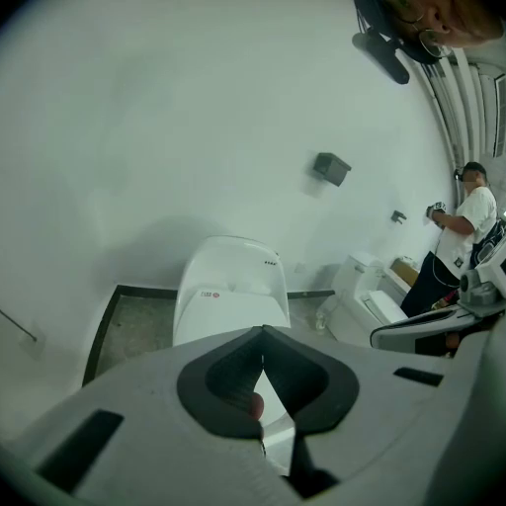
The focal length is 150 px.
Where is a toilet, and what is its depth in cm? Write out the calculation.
Pixel: (231, 296)
Edges: (178, 293), (284, 276)
Apparent size = √((284 - 178)² + (293 - 276)²) = 107 px
Actual size ≈ 39.9 cm
Depth = focal length · actual size / apparent size = 150 · 39.9 / 107 = 55.9 cm
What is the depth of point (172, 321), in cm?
77.2
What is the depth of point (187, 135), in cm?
48.7
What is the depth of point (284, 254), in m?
0.99
